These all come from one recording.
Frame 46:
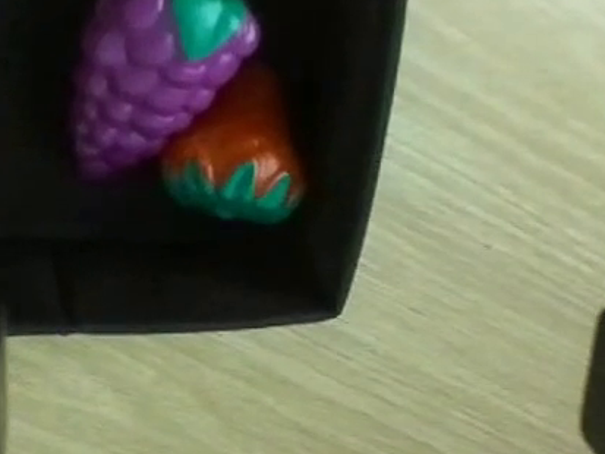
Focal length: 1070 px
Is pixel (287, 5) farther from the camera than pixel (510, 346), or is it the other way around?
Pixel (510, 346).

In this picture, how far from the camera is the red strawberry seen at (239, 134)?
32 cm.

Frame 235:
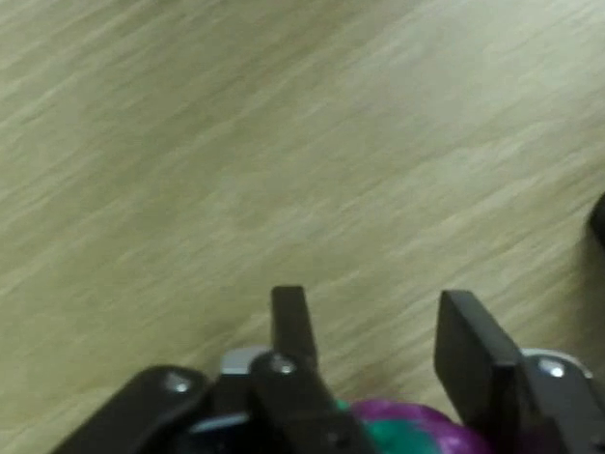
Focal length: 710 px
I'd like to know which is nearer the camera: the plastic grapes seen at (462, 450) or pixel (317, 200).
The plastic grapes seen at (462, 450).

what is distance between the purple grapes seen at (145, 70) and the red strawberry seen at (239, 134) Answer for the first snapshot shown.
4 cm.

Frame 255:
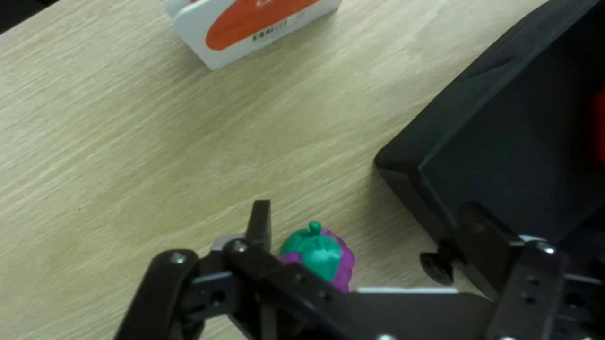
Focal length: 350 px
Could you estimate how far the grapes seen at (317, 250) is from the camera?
20 cm.

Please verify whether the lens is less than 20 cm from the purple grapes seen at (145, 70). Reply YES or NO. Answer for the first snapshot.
NO.

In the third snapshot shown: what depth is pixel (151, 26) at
21 cm.

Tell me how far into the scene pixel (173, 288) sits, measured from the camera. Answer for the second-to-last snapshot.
18 cm.

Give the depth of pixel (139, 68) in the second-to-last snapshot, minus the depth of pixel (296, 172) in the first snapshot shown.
-15 cm.

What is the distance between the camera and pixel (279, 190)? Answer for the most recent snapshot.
23 cm.

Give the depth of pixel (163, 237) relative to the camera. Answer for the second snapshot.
18 cm.

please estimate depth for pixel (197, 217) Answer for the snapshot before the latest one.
18 cm.

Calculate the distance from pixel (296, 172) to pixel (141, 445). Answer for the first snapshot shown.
14 cm.

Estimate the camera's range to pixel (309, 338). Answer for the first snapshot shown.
41 cm.

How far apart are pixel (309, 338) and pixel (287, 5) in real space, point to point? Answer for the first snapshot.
13 cm.

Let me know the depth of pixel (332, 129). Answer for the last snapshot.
23 cm.

